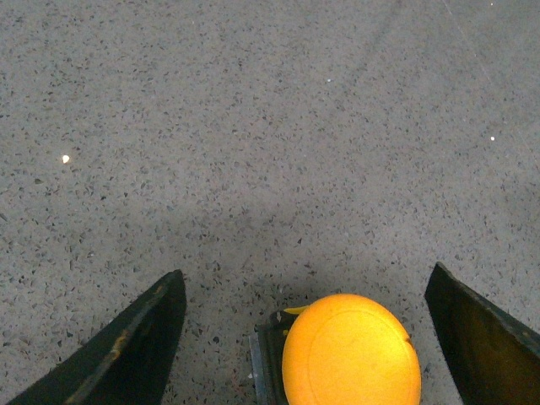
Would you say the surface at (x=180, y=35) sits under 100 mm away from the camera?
No
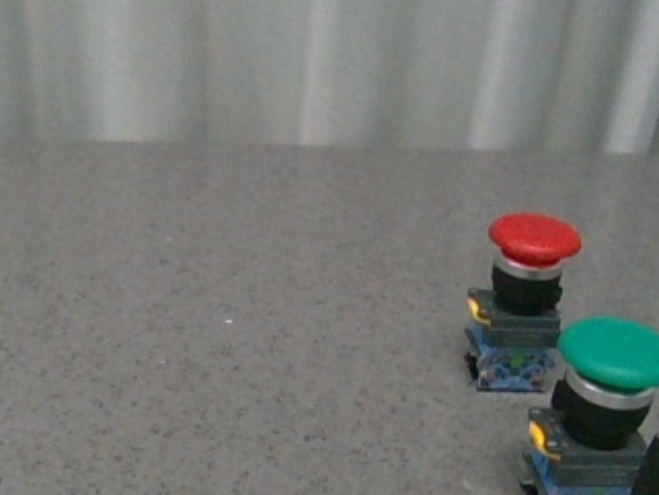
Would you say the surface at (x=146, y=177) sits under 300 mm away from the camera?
No
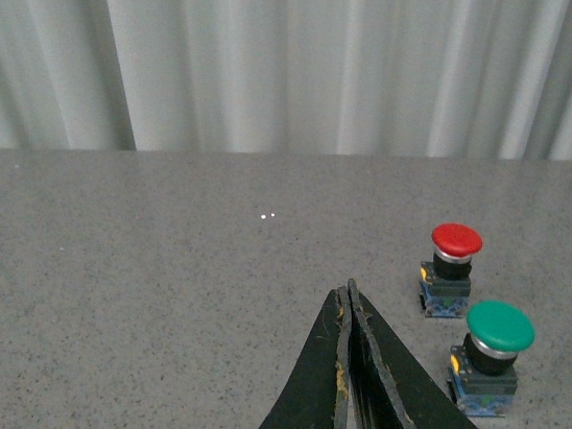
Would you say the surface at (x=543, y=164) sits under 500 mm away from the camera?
No
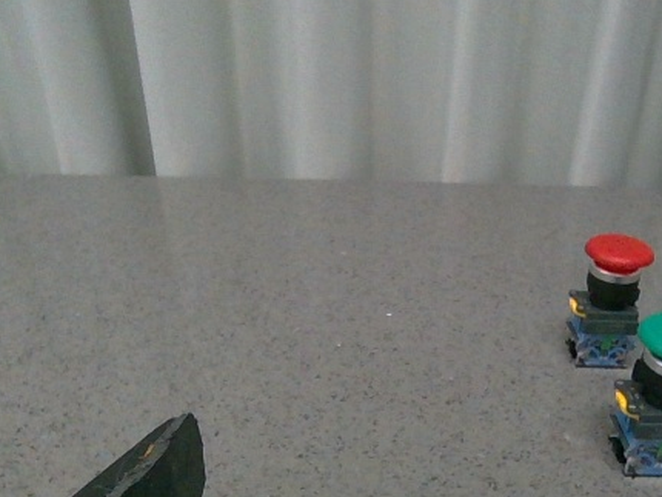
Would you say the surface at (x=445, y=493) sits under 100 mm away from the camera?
No
